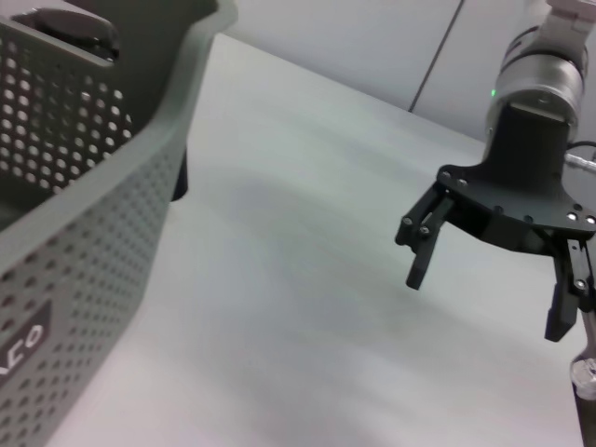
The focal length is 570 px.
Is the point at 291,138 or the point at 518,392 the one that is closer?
the point at 518,392

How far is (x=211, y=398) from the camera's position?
324 mm

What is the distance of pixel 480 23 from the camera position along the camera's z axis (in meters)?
0.75

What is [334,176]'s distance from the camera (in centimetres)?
58.3

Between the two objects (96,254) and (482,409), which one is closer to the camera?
(96,254)

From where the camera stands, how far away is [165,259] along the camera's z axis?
1.323 feet

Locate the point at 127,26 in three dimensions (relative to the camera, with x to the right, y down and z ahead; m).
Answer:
(-0.088, -0.108, 0.306)

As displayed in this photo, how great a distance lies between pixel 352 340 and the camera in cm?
39.7

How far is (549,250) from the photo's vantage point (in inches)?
12.46

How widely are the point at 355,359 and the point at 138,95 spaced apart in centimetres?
21.8

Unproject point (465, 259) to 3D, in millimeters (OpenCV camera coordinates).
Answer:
(161, 30, 531)

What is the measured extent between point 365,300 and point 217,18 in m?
0.26

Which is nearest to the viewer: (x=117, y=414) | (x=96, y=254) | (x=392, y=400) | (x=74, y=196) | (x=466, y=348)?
(x=74, y=196)

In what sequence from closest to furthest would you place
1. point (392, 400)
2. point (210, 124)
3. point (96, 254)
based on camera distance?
point (96, 254), point (392, 400), point (210, 124)

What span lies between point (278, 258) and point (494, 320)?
18.5cm

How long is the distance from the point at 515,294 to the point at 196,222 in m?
0.29

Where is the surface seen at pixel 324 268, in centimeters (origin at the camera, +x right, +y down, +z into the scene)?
(2.6, 3.3, 45.3)

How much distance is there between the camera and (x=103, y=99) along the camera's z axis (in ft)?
1.08

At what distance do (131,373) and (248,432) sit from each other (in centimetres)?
7.3

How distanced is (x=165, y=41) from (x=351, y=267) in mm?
240

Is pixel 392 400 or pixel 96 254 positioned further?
pixel 392 400

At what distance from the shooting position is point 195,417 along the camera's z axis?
310mm

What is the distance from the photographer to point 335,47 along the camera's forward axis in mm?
811
